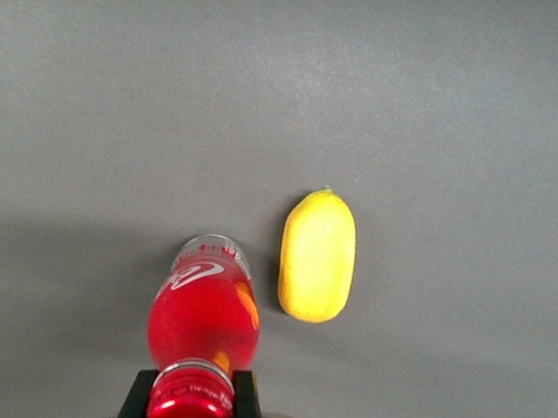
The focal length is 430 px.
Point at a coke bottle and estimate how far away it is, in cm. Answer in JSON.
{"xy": [203, 323], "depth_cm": 16.8}
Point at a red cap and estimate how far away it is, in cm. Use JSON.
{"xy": [191, 406], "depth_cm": 11.8}
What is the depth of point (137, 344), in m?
0.318
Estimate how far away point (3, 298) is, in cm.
31.2
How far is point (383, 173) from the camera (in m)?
0.290
